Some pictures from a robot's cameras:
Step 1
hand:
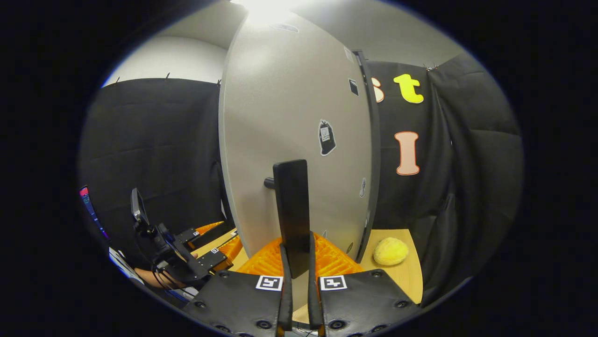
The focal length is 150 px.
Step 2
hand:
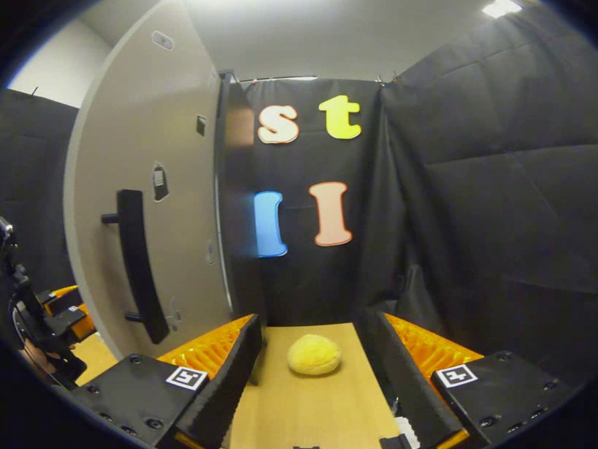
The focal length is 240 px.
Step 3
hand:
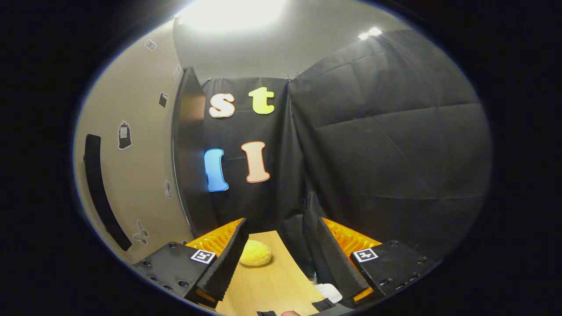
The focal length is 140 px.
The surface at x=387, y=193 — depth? I'd estimate 408 millimeters.
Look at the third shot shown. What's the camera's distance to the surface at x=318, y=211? 799 millimeters.
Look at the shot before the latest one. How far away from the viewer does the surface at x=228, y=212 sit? The depth is 451 millimeters.
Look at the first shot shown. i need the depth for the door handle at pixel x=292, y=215 Somewhere near 109 millimeters.
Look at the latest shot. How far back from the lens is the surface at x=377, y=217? Maybe 437 millimeters.
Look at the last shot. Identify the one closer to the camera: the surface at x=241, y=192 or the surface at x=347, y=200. It looks like the surface at x=347, y=200 is nearer.
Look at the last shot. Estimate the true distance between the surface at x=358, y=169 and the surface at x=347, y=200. Somewhere around 180 millimeters.
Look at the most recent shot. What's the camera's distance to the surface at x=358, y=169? Roughly 523 millimeters.
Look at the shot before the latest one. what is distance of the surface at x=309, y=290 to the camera About 966 millimeters.
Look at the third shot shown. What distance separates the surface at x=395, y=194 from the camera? About 376 millimeters.
